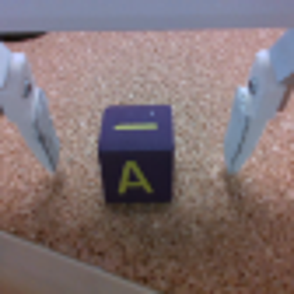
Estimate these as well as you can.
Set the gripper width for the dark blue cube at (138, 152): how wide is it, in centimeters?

3.2 centimeters

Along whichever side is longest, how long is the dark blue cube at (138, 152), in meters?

0.046 meters

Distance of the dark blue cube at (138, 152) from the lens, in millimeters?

162 millimeters

